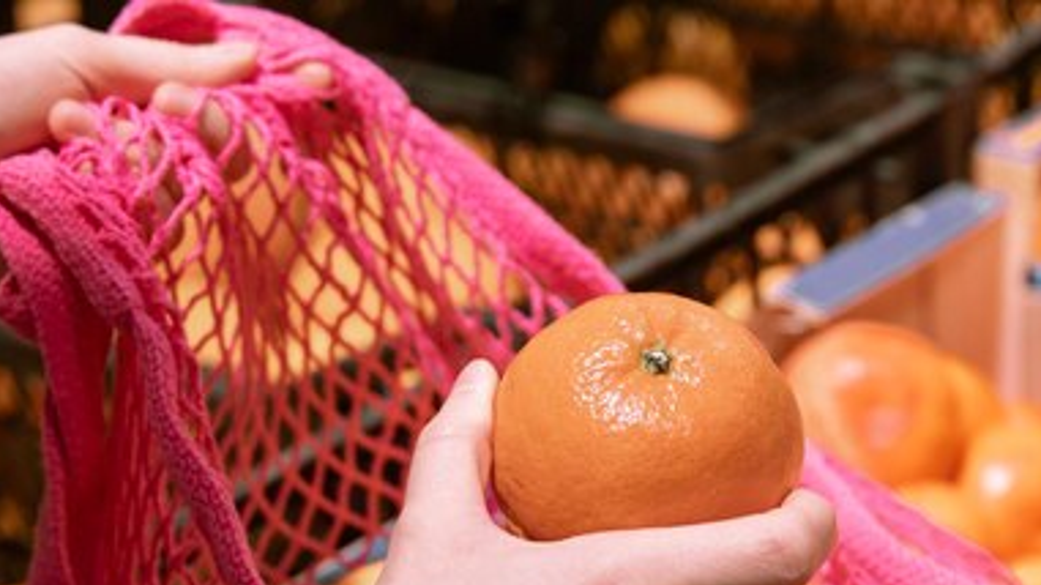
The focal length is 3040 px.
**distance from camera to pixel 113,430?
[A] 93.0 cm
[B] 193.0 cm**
[A] 93.0 cm

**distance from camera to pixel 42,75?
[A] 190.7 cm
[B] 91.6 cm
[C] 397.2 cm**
[B] 91.6 cm

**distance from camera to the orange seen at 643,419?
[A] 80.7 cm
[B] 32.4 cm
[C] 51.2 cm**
[A] 80.7 cm

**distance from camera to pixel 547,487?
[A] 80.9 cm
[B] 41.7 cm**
[A] 80.9 cm

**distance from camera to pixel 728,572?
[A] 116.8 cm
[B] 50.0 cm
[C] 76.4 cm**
[C] 76.4 cm

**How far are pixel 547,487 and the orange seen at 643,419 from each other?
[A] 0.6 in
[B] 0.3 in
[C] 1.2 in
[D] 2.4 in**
[C] 1.2 in

